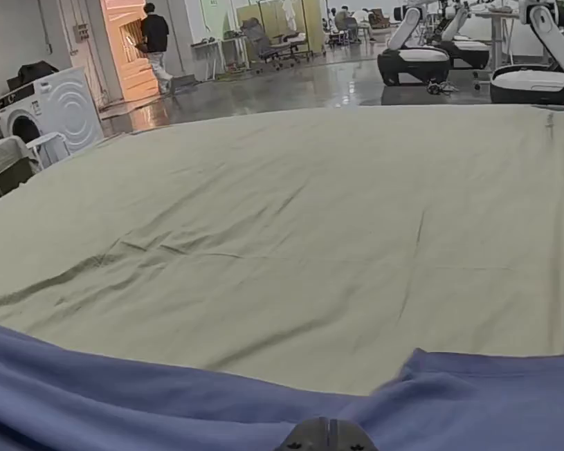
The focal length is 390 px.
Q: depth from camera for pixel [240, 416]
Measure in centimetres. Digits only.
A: 25.4
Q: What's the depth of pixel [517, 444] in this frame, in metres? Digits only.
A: 0.189
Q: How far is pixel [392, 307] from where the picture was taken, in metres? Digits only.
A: 0.341
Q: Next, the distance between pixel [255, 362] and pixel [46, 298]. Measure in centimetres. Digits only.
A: 33.0
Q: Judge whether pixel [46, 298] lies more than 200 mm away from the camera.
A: Yes.
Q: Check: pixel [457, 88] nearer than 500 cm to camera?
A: Yes.
